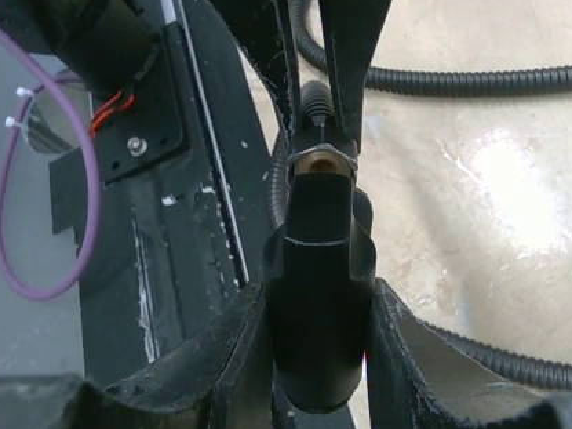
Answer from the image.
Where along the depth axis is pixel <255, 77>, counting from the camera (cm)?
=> 39.0 centimetres
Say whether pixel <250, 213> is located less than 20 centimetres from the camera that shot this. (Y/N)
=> N
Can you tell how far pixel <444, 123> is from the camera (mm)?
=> 314 millimetres
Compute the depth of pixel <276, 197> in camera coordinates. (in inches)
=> 13.4 inches
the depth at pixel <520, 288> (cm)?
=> 26.0 centimetres
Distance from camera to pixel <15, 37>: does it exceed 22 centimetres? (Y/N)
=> Y
